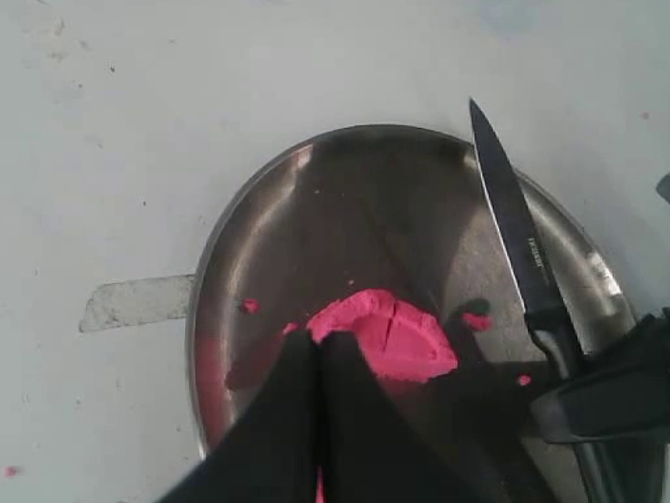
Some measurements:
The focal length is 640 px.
Point (400,141) has a depth from the camera of 366mm.
Of the two, point (509,361) and point (548,121), the farther is point (548,121).
Seen from the camera, point (316,140) lies at a depth of 340mm.
When point (445,245) and point (383,471) are compared by distance to the camera, the closer is point (383,471).
Seen from the camera, point (306,80) lies at a depth of 376mm.
Measured point to point, point (400,141) and point (316,140) are 55mm apart.
